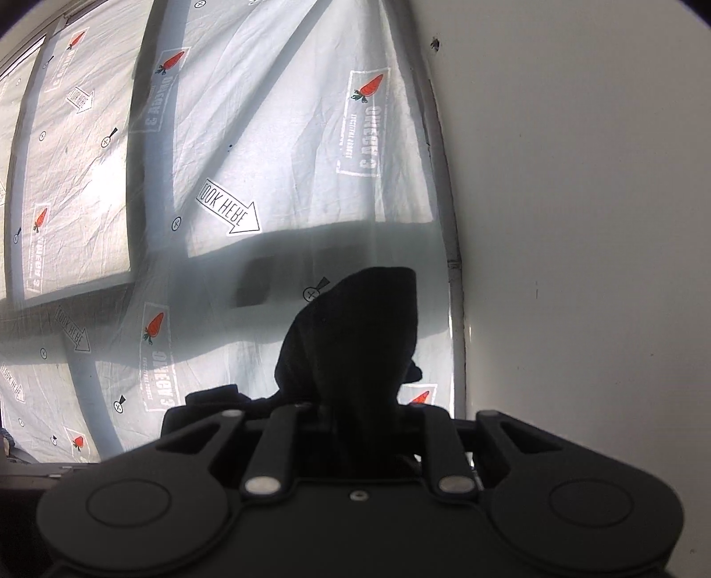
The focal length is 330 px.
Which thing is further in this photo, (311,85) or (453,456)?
(311,85)

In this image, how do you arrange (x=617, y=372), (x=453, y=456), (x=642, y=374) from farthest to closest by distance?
(x=617, y=372)
(x=642, y=374)
(x=453, y=456)

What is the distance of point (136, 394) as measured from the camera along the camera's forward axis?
0.536 m

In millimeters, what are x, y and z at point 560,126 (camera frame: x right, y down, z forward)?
(176, -162, 224)

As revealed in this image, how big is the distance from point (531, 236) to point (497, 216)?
0.286 ft

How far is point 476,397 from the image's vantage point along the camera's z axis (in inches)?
21.94

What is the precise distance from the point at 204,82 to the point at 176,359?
55.1 cm

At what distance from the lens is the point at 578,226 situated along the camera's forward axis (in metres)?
0.237

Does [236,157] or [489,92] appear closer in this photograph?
[489,92]

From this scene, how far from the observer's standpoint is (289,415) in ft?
0.292

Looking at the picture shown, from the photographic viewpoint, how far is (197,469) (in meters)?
0.057

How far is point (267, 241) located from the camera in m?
0.541

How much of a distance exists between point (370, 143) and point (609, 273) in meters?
0.449

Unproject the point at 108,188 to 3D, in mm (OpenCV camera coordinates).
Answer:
(-537, -254, 509)

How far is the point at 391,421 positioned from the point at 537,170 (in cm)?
30.4

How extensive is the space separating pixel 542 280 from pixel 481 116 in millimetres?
238

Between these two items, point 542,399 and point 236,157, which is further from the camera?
point 236,157

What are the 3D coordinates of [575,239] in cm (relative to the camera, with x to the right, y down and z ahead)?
(18.9, -6.1, 24.6)

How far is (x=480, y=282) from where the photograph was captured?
1.618 feet

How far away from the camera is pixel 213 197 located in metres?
0.492

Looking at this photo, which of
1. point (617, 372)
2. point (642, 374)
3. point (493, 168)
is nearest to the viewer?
point (642, 374)

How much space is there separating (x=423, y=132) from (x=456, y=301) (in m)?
0.306

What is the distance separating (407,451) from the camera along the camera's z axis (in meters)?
0.094
